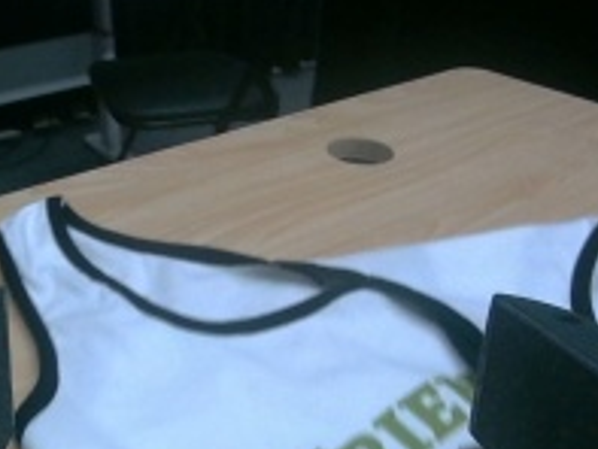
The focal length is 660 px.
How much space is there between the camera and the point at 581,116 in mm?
615

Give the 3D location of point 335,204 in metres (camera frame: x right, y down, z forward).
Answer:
(0.022, -0.012, 0.446)

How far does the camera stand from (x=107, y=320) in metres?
0.31

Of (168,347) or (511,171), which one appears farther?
(511,171)

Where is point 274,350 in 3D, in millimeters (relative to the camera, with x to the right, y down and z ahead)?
(-12, 59, 307)

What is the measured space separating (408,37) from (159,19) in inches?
41.23

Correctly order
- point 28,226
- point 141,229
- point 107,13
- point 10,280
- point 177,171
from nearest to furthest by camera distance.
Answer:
point 10,280 → point 28,226 → point 141,229 → point 177,171 → point 107,13

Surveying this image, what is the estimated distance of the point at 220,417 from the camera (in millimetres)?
268

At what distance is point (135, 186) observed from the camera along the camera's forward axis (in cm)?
44.7

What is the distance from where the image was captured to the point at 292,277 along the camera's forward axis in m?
0.36

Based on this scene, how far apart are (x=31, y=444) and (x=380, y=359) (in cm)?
15.9

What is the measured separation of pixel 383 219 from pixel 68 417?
0.25 m

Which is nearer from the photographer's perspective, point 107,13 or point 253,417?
point 253,417

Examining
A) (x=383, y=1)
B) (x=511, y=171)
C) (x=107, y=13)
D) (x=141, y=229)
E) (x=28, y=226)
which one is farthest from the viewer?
(x=107, y=13)

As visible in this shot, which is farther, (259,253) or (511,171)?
(511,171)

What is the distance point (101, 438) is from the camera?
0.24 m

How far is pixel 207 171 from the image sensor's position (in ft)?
1.55

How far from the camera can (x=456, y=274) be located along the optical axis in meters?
0.36

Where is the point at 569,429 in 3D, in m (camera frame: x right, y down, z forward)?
(0.032, 0.025, 0.085)

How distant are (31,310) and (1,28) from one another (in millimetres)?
1757

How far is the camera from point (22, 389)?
27.2cm

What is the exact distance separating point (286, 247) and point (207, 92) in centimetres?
104.3

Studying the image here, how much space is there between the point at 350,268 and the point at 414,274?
0.03 meters
